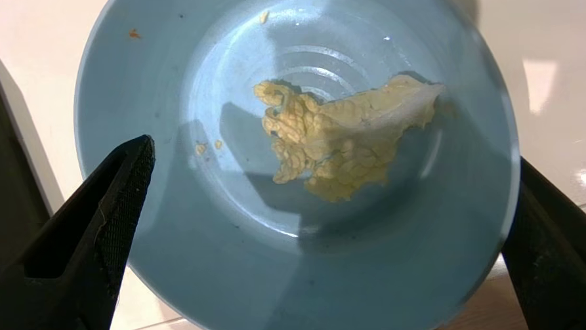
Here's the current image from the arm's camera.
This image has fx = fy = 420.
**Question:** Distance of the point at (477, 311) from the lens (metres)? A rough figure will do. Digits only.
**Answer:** 0.62

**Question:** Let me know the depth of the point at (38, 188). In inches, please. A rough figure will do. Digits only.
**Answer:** 9

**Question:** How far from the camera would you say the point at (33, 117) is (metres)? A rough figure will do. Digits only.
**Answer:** 0.20

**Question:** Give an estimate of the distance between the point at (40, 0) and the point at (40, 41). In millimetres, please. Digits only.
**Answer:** 17

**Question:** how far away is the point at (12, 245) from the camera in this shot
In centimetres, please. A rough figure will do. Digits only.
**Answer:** 20

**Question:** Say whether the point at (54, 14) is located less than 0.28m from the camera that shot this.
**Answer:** Yes.

